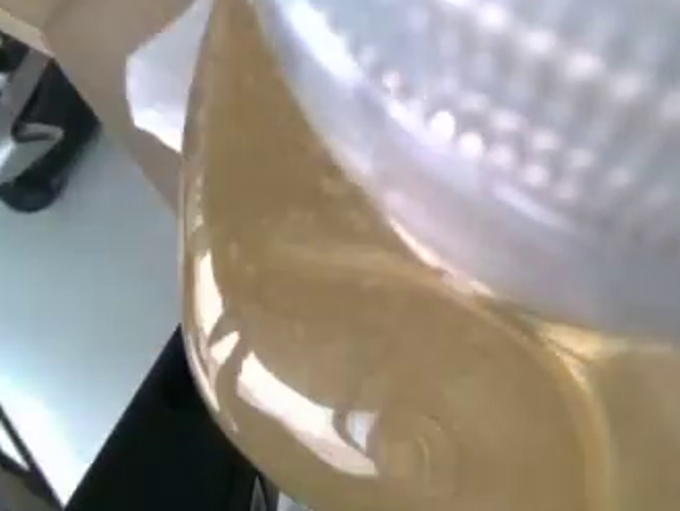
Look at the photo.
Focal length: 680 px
### What's the depth of the surface at 143,102 in this frame in feet?
1.4 feet

### At what distance from the camera does the surface at 34,253 appear in feet?
6.4 feet

### I'd like the distance from the camera to the surface at 147,290. Measure in feet.
5.4 feet

### Say which is more distant from the camera: the surface at 73,344 or the surface at 162,106.
the surface at 73,344

### From this vantage point, how far off is the surface at 98,216 in feet?
6.0 feet

### How far is the surface at 65,121 located from the surface at 98,216 in feet?
0.9 feet

### Straight-line distance, the surface at 147,290 to the surface at 143,102 in feet?
4.2 feet

